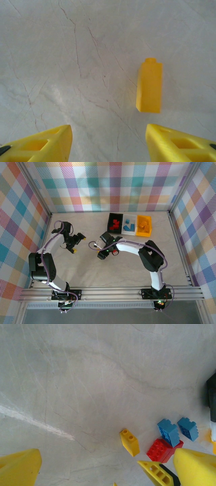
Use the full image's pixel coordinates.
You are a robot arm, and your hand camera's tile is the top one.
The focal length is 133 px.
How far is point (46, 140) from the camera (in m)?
0.069
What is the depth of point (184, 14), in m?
0.130
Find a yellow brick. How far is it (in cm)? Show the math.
Position in the image: (149, 86)
Edges: (148, 112), (151, 57)
Span in pixels = √((151 - 148)² + (112 - 57)²) = 55 px
Actual span ≈ 4.3 cm
Depth = focal length × actual span / span in pixels = 133 × 4.3 / 55 = 10.4 cm
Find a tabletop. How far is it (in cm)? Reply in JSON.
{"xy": [67, 50], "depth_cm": 14.8}
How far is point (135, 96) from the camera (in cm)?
13.2
